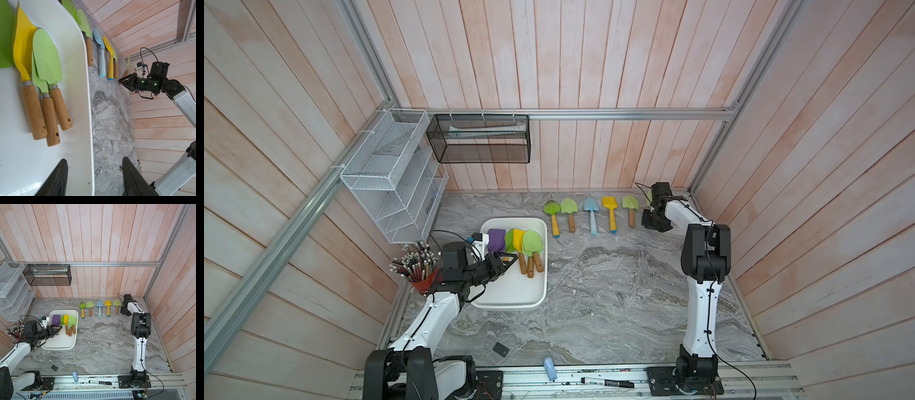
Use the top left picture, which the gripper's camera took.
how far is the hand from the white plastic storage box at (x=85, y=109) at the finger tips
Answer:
about 13.3 cm
